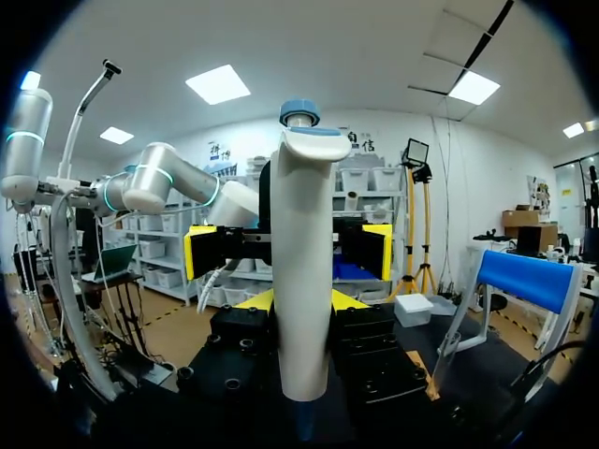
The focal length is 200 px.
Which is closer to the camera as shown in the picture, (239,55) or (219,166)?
(239,55)

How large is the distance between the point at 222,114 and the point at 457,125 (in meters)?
3.586

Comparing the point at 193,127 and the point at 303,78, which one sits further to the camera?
the point at 193,127

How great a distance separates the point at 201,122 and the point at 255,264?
2300mm

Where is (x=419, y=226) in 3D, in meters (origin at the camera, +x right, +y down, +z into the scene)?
(1.456, 0.095, 2.179)

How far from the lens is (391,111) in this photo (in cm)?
229.1

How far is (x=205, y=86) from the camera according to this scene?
5.386 ft

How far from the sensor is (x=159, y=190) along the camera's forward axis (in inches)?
16.00

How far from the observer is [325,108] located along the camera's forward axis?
2425 millimetres

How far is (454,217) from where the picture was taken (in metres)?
2.131

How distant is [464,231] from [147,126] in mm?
5137

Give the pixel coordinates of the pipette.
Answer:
(302,271)

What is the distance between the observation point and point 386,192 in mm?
1797

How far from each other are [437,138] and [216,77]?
2921 millimetres

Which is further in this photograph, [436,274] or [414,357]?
[436,274]

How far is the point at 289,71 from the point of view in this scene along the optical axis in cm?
164.7

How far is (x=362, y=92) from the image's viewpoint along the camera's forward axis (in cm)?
196.6

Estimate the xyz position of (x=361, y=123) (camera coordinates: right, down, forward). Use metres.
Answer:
(0.776, -1.279, 2.354)
